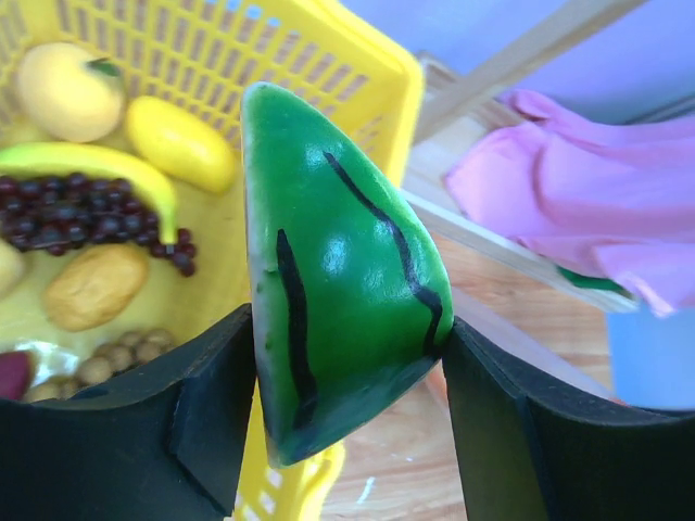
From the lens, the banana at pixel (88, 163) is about 0.392 m away.
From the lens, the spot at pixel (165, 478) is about 0.073 m away.
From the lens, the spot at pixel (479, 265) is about 0.675 m away.
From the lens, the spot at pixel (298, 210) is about 0.104 m away.
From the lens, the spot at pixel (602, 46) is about 0.636 m away.
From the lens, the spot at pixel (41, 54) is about 0.350 m away.
